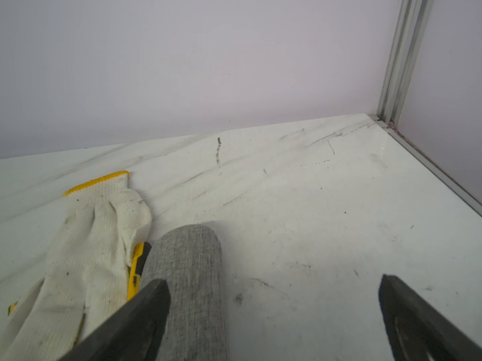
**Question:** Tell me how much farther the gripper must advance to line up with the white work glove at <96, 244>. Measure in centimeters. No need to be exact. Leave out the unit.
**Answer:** 9

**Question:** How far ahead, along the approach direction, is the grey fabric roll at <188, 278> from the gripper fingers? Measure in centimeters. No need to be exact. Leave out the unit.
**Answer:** 4

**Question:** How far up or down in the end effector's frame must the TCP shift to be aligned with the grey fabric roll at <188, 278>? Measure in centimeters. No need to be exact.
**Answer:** down 5

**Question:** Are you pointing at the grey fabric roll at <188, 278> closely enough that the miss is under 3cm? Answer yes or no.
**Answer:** No

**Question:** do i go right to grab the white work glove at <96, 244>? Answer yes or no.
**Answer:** No

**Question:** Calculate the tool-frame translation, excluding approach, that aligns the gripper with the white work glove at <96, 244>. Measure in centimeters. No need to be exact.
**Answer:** left 16; down 7

